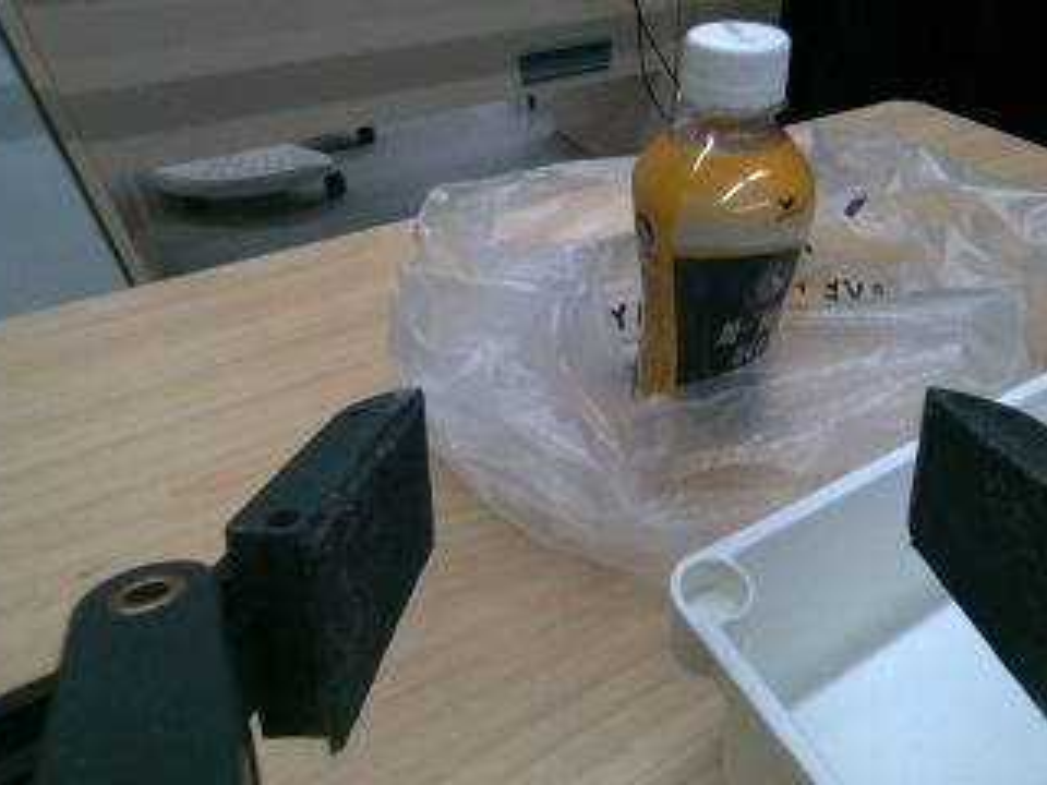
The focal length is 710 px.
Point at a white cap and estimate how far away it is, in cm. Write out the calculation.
Pixel: (737, 50)
Endpoints: (682, 63), (786, 63)
Span in pixels = 786 - 682 = 104 px
Physical span: about 2.9 cm
Distance from the camera = focal length * physical span / span in pixels = 710 * 2.9 / 104 = 19.8 cm
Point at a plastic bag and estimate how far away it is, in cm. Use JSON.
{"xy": [960, 263], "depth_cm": 34.4}
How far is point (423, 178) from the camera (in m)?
1.920
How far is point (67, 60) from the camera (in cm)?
108.7
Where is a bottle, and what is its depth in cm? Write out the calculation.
Pixel: (724, 171)
Endpoints: (636, 208), (813, 205)
Span in pixels = sqrt((813 - 636)^2 + (208 - 205)^2) = 177 px
Physical span: about 5.3 cm
Distance from the camera = focal length * physical span / span in pixels = 710 * 5.3 / 177 = 21.3 cm
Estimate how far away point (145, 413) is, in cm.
32.6
